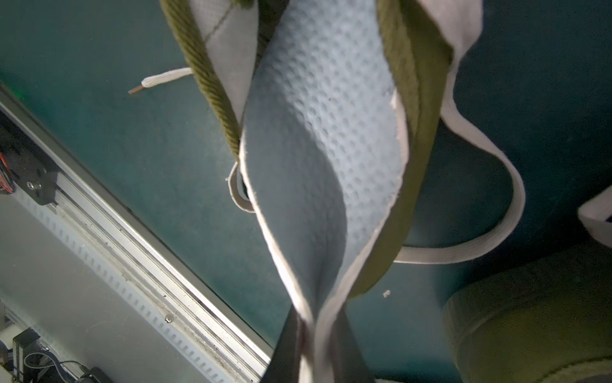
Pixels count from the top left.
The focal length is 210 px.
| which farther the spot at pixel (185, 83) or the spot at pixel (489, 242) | spot at pixel (185, 83) |
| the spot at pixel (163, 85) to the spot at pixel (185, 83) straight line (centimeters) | 2.2 |
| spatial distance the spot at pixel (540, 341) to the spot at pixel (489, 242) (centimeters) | 5.2 |
